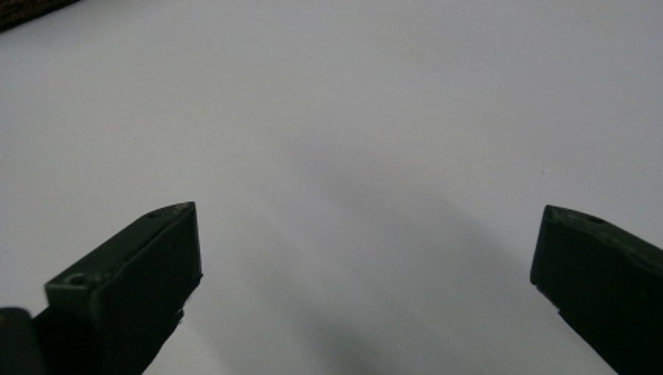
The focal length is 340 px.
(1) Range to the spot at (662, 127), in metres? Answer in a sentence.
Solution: It's roughly 0.189 m from the lens.
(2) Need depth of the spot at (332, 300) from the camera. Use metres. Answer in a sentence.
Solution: That's 0.140 m.
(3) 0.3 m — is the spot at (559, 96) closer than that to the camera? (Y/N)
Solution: Y.
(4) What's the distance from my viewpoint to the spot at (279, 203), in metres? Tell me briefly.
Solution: Roughly 0.167 m.
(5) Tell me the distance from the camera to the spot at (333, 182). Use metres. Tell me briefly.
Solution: About 0.173 m.
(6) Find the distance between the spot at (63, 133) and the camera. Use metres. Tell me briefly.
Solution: About 0.200 m.
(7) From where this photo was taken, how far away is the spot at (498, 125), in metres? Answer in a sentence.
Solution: It's 0.192 m away.
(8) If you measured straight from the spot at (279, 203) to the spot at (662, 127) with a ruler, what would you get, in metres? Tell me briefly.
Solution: Roughly 0.217 m in a straight line.
